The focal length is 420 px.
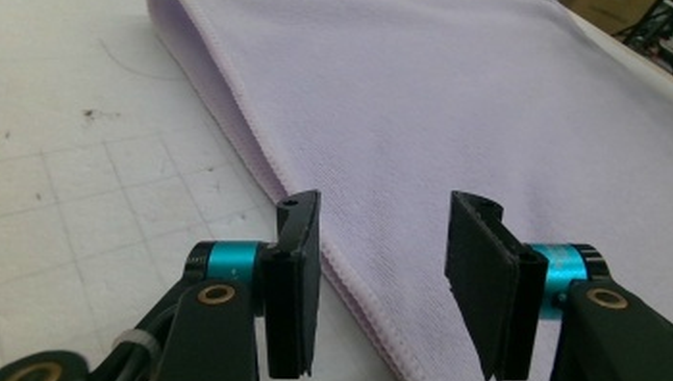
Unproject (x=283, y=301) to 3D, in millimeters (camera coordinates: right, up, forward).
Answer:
(-9, -20, 73)

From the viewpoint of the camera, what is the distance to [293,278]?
7.2cm

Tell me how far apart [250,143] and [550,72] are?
0.26m

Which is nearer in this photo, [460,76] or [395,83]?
[395,83]

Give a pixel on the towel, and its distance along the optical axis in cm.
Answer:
(473, 120), 24.1 cm

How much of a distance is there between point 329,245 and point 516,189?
0.11 meters

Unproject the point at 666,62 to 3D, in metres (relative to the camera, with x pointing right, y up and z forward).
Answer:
(2.078, 0.806, 2.599)

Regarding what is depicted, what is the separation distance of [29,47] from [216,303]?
0.576 feet

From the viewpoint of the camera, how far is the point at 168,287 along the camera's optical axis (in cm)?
12.2

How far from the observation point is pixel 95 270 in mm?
119

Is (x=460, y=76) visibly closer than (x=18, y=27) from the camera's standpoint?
No

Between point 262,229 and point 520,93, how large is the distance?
21.9 cm

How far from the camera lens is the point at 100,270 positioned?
120 mm

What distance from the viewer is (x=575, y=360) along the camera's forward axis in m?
0.07

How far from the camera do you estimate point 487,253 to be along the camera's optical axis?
8.1 centimetres

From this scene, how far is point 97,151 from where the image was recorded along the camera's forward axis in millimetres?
150

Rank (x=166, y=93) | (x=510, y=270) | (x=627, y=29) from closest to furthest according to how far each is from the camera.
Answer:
(x=510, y=270) < (x=166, y=93) < (x=627, y=29)

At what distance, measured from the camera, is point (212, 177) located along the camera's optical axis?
15.6cm
